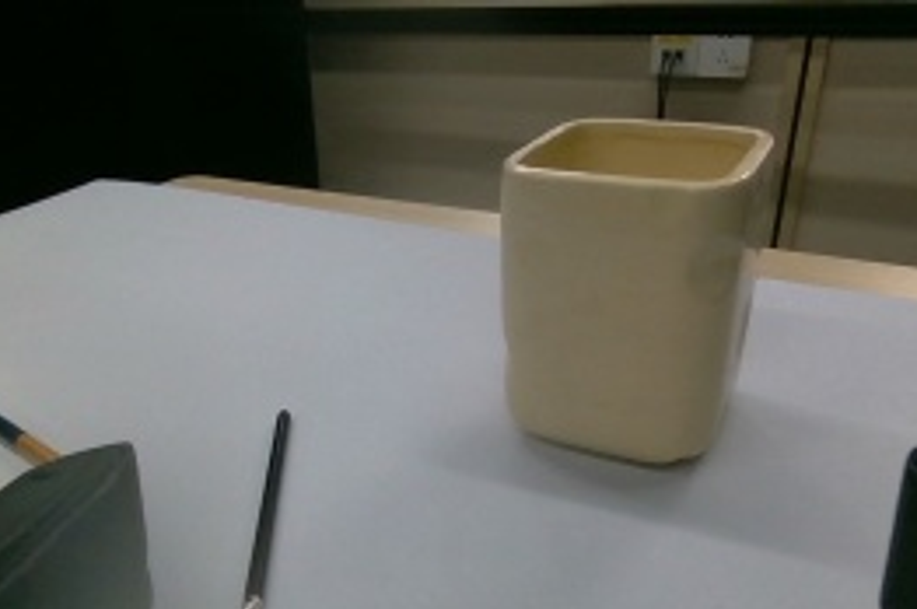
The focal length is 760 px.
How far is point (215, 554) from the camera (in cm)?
26.7
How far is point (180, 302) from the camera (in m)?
0.46
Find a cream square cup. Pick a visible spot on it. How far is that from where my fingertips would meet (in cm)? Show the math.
Where the fingertips would meet: at (502, 462), depth ≈ 11.2 cm
Cream square cup: at (631, 194), depth ≈ 23.4 cm
Ahead = object depth - fingertip depth = 23.4 - 11.2 = 12.2 cm
Right of the fingertips ≈ 4.9 cm
Down from the fingertips ≈ -7.5 cm
Total distance = sqrt(ahead^2 + right^2 + down^2) = sqrt(12.2^2 + 4.9^2 + (-7.5)^2) = 15.1 cm
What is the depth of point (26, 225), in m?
0.60
